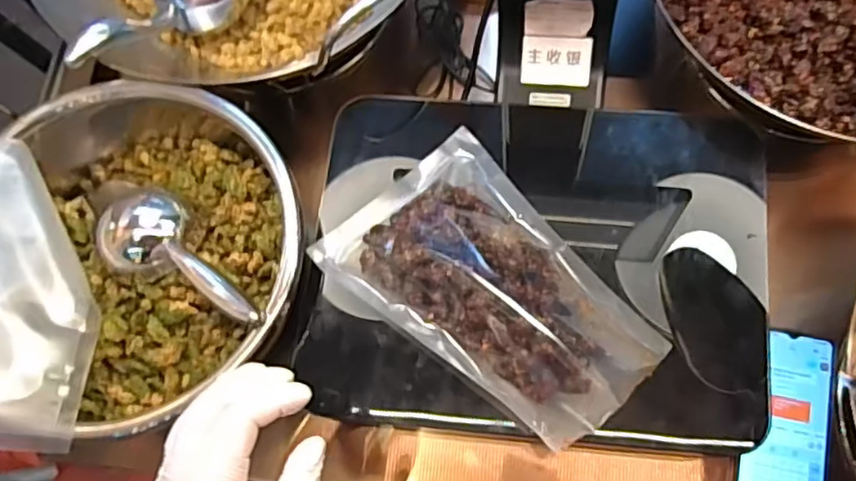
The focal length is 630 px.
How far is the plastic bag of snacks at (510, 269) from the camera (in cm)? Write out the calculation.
Edge pixels: (380, 192), (602, 426)
Actual span ≈ 24.7 cm
Span in pixels = √((602 - 380)² + (426 - 192)²) = 323 px
Distance from the camera = focal length × actual span / span in pixels = 630 × 24.7 / 323 = 48.2 cm
